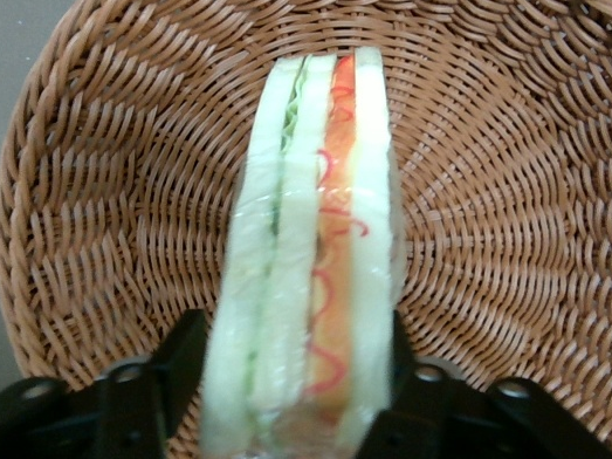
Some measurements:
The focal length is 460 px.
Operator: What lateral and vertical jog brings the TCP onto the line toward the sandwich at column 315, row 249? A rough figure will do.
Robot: right: 0.01 m, then up: 0.04 m
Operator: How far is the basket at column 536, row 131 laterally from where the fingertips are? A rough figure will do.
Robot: right: 0.11 m
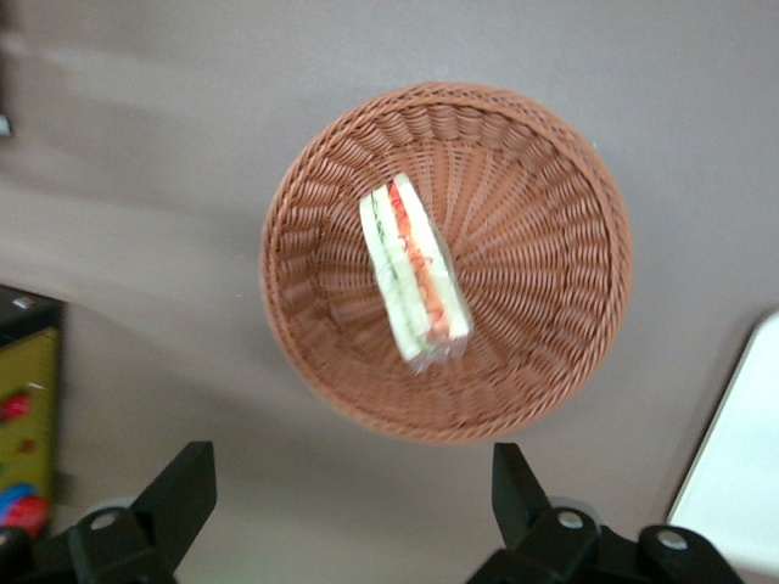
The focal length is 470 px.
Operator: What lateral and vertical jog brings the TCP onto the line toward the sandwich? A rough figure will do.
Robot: right: 0.03 m, then up: 0.03 m
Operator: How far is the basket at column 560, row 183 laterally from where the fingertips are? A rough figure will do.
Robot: right: 0.15 m
